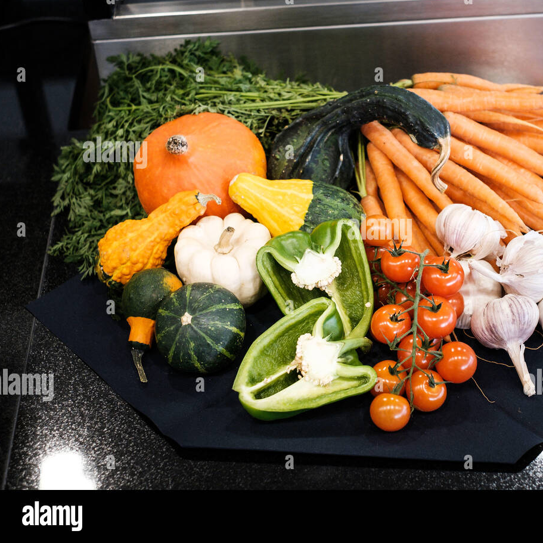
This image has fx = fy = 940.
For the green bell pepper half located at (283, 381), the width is 6.8 cm.
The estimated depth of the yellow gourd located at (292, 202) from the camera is 79.1 cm.
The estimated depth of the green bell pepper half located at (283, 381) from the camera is 68.8 cm.
